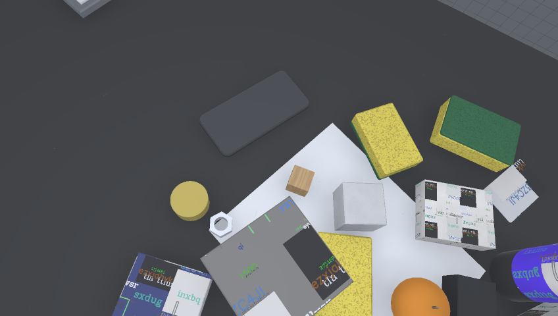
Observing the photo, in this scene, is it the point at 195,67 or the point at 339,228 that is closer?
the point at 339,228

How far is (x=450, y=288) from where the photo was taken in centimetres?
42.1

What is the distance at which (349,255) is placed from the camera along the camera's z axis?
0.42 metres

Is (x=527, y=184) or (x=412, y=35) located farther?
(x=412, y=35)

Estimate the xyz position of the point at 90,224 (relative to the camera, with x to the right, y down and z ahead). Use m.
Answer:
(-0.223, 0.078, 0.423)

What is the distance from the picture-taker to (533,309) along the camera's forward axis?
0.44 meters

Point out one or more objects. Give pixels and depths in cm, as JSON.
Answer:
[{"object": "cylinder", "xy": [189, 201], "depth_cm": 42.2}, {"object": "cube", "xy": [359, 207], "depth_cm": 41.4}, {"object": "nut", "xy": [215, 219], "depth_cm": 42.6}, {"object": "sponge", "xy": [476, 133], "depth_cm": 48.5}]

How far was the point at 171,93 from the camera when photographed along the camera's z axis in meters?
0.49

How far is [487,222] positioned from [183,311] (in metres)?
0.38

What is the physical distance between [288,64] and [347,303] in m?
0.34

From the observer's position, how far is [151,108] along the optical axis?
1.588ft

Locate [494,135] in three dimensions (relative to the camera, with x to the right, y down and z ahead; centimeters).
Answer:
(29.3, -3.1, 48.7)

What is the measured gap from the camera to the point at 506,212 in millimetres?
485

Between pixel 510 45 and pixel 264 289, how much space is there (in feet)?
1.96

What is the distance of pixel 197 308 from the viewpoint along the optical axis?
14.85 inches

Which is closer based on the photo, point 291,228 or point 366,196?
point 291,228

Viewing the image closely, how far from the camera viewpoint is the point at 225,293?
23.1cm

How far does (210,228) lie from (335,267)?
0.21 meters
